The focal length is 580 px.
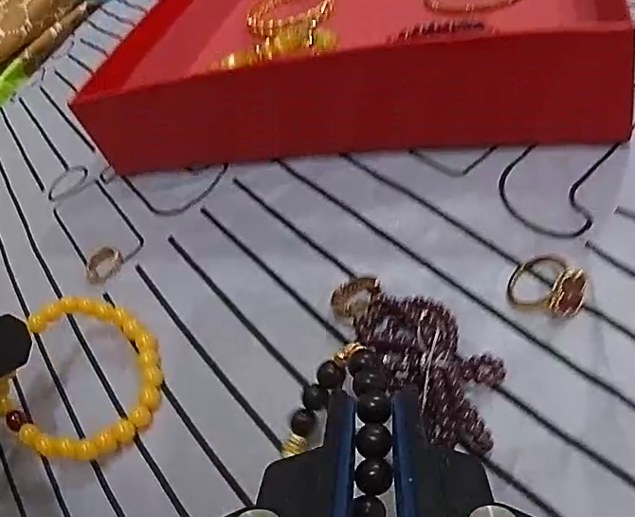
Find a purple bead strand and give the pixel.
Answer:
[421,340]

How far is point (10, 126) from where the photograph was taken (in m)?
0.40

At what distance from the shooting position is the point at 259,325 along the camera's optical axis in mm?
198

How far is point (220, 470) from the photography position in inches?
6.59

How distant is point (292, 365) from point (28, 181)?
0.769ft

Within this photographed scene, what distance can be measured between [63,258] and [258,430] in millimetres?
147

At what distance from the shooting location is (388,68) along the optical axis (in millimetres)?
196

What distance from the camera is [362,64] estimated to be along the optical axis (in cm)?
19.7

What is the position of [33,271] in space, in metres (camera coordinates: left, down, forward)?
(0.140, 0.006, 0.265)

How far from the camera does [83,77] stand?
400 millimetres

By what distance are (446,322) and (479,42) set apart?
91 mm

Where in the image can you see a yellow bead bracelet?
[127, 330]

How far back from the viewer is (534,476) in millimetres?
136

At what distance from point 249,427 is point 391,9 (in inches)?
9.54

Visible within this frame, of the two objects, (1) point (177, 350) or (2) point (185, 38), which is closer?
(1) point (177, 350)

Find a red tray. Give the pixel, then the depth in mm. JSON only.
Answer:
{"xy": [373, 112], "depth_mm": 214}

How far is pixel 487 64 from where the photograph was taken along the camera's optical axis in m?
0.18

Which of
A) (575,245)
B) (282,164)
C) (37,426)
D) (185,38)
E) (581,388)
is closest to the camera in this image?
(581,388)

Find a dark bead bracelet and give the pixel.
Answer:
[371, 444]

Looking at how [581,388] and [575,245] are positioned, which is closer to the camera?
[581,388]

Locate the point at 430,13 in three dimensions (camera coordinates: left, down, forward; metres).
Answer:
(-0.059, -0.132, 0.293)
